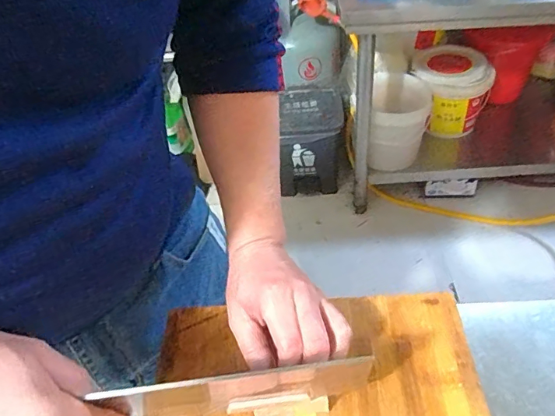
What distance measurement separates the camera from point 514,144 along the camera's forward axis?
1.942 metres

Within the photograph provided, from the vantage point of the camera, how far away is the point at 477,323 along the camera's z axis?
0.488m

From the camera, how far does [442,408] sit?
0.415 metres

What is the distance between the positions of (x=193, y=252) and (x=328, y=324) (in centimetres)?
23.5

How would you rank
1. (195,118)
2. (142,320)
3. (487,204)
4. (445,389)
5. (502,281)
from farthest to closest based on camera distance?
(487,204) > (502,281) > (142,320) > (195,118) > (445,389)

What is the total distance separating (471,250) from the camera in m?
1.588

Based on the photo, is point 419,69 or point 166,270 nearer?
point 166,270

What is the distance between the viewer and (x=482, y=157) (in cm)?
204.9

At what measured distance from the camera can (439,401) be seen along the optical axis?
0.419 m

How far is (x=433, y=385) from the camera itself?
0.429m

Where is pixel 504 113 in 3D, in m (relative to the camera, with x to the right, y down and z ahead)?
(1.028, -0.430, 1.965)

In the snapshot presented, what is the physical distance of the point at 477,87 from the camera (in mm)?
1482

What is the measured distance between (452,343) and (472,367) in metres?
0.026

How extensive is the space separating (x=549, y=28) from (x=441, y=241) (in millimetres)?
884

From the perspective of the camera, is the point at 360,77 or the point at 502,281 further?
the point at 502,281

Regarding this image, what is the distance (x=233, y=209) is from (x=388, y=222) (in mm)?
1338

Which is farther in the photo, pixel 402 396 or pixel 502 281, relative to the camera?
pixel 502 281

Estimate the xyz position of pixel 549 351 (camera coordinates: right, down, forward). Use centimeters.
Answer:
(27.6, 14.4, 46.3)

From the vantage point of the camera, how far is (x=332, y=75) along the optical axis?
166.1 centimetres

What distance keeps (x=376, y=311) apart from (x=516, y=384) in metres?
0.145

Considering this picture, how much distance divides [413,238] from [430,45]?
2.332ft

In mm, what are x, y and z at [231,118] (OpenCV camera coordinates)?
(-44, -90, 449)

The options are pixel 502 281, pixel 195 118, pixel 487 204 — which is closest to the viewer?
pixel 195 118
